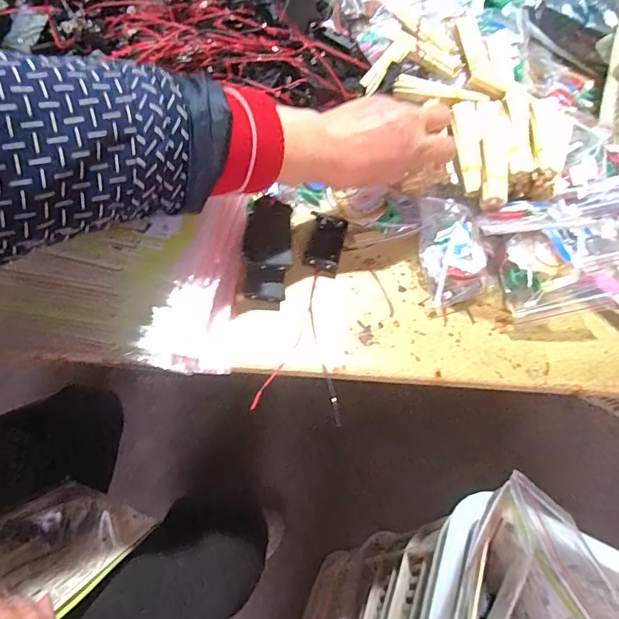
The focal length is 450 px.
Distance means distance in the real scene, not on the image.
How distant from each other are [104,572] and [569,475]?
1002mm

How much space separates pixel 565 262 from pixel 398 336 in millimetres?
165

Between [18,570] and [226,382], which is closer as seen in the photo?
[18,570]

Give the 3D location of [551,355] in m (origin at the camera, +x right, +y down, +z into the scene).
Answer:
(0.199, 0.036, 0.399)

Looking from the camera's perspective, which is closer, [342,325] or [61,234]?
[61,234]

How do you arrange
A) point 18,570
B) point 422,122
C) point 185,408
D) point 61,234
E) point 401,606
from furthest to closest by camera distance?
1. point 185,408
2. point 401,606
3. point 18,570
4. point 422,122
5. point 61,234

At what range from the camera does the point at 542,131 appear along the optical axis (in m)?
0.467

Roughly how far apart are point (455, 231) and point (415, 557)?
0.339 meters

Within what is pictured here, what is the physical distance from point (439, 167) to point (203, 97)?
25.0 centimetres

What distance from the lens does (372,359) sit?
1.218 ft

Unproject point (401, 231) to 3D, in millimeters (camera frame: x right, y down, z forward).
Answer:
(85, -75, 431)

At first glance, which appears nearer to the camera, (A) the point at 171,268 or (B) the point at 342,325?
(A) the point at 171,268

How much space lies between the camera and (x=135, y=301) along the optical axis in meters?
0.311

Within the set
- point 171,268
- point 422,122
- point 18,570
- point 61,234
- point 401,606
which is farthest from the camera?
point 401,606

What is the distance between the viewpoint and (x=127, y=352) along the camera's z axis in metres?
0.317

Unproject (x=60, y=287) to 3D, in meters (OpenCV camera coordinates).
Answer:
(-0.181, -0.016, 0.304)

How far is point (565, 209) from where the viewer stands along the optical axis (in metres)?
0.448

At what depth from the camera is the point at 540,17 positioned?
65.2 cm

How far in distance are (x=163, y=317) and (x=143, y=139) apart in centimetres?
12.9

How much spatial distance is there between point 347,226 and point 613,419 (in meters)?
1.055

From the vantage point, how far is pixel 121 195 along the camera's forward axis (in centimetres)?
24.5

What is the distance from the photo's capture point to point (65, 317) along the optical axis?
31.1 cm

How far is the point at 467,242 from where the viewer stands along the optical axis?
41.7 centimetres
